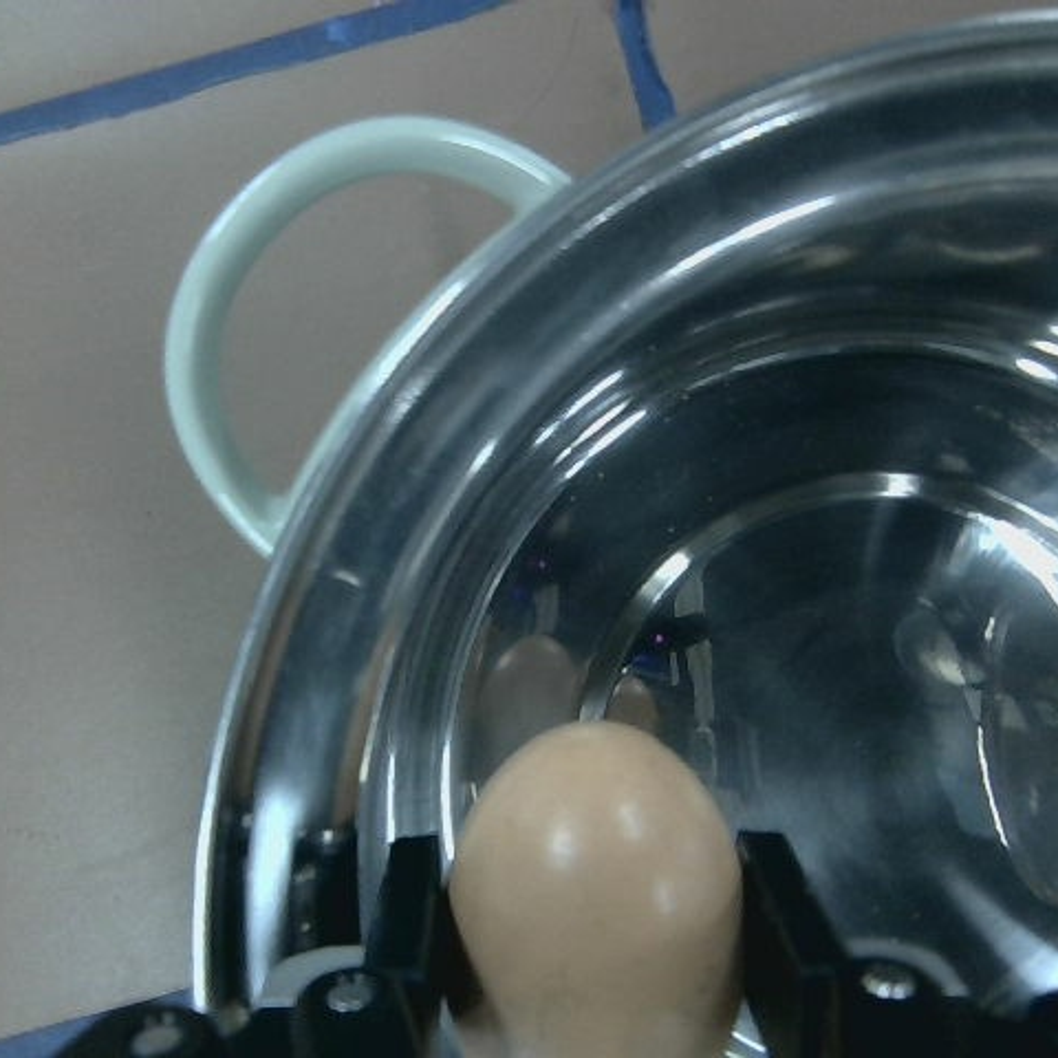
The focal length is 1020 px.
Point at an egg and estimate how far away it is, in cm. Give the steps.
Position in the image: (596, 869)
Edge pixels: (450, 889), (739, 889)
Span in the image = 739 - 450 = 289 px
Actual span ~ 3.9 cm
Depth = focal length * actual span / span in the image = 1020 * 3.9 / 289 = 13.8 cm
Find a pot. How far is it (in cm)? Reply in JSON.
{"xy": [787, 457], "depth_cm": 22.3}
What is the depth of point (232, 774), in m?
0.14
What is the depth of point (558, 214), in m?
0.15
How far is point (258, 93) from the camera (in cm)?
27.1
